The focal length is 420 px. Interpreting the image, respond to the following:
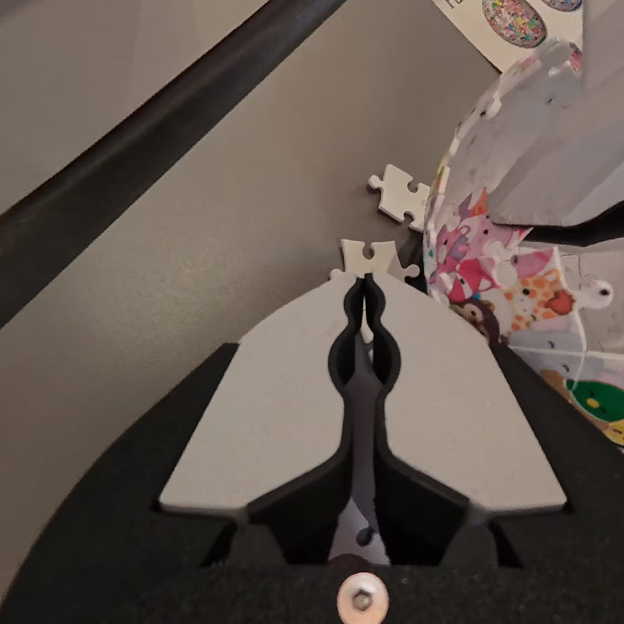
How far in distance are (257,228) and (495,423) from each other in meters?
0.120

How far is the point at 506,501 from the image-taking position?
60 millimetres

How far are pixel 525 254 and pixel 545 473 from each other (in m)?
0.056

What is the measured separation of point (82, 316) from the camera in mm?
144

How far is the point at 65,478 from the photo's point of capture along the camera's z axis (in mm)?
132

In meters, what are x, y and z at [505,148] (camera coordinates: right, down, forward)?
(0.059, -0.049, 0.119)

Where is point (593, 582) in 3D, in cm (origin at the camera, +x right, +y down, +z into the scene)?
(3.6, 3.5, 5.0)

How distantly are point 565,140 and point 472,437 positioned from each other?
0.211 feet

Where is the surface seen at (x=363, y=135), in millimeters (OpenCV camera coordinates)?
(26, -81, 190)

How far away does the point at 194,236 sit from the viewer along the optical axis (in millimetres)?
160

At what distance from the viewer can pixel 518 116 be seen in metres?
0.121

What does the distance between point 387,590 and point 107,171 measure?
0.516 feet

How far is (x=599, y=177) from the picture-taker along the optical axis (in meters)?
0.080

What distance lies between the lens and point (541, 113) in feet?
0.394

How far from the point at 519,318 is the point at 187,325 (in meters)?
0.106

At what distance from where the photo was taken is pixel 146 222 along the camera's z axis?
0.157m

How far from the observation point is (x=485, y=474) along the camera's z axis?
0.064 m
